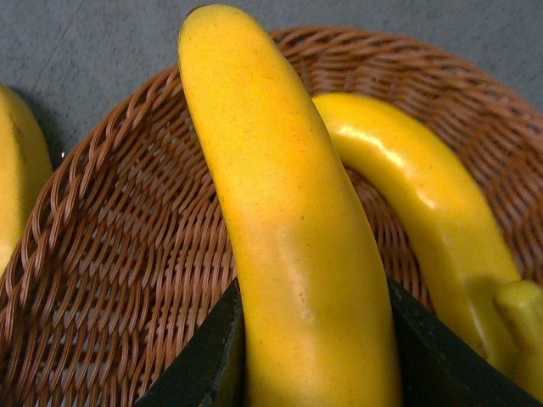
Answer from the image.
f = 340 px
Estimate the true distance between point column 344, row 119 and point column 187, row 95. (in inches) Roughly 4.2 inches.
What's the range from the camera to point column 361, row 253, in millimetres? Roughly 79 millimetres.
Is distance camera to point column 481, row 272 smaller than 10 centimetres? No.
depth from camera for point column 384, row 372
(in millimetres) Roughly 73 millimetres.
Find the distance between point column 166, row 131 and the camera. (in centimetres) Roughly 18.3 centimetres.
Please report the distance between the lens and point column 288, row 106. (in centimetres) Roughly 8.7 centimetres.
